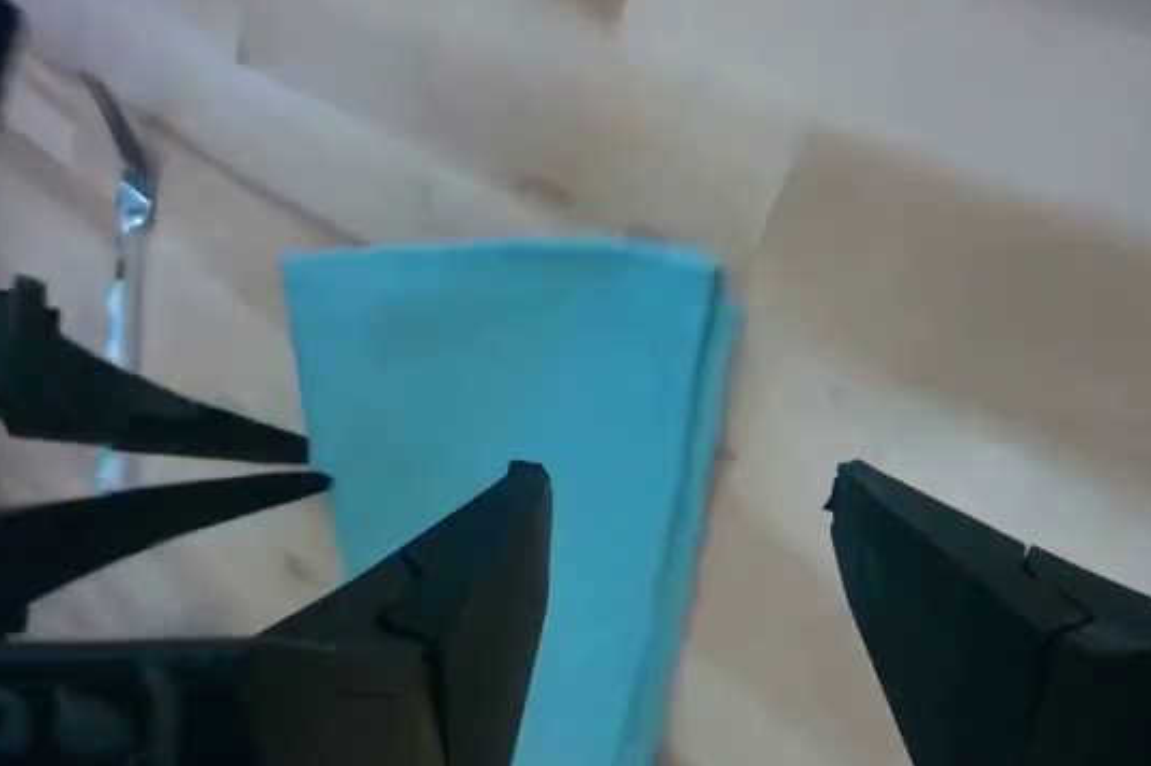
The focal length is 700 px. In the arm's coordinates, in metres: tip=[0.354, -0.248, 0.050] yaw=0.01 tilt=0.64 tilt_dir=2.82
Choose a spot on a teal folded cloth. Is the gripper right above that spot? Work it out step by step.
Teal folded cloth: at (495, 427)
Where the gripper would land: (833, 435)
Gap right in the picture ~ -0.092 m
Gap up in the picture ~ -0.009 m
Picture right, in the arm's axes = (cos(yaw), sin(yaw)) = (cos(0.01), sin(0.01)) = (1.000, 0.010)
Picture up, in the arm's axes = (-sin(yaw), cos(yaw)) = (-0.010, 1.000)
Move = gap right * picture right + gap up * picture up = -0.092 * (1.000, 0.010) + (-0.009) * (-0.010, 1.000) = (-0.092, -0.010) m
New position = tip + move = (0.354, -0.248) + (-0.092, -0.010) = (0.262, -0.258) m
Distance to move = sqrt((-0.092)**2 + (-0.010)**2) = 0.093 m
Lined up (within 0.02 m)? 0.093 >= 0.02, so no
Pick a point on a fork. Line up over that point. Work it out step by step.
Fork: at (130, 192)
Where the gripper would land: (833, 435)
Gap right in the picture ~ -0.326 m
Gap up in the picture ~ 0.069 m
Picture right, in the arm's axes = (cos(yaw), sin(yaw)) = (cos(0.01), sin(0.01)) = (1.000, 0.010)
Picture up, in the arm's axes = (-sin(yaw), cos(yaw)) = (-0.010, 1.000)
Move = gap right * picture right + gap up * picture up = -0.326 * (1.000, 0.010) + 0.069 * (-0.010, 1.000) = (-0.327, 0.066) m
New position = tip + move = (0.354, -0.248) + (-0.327, 0.066) = (0.027, -0.182) m
Distance to move = sqrt((-0.327)**2 + 0.066**2) = 0.334 m
Already lined up (within 0.02 m)? 0.334 >= 0.02, so no
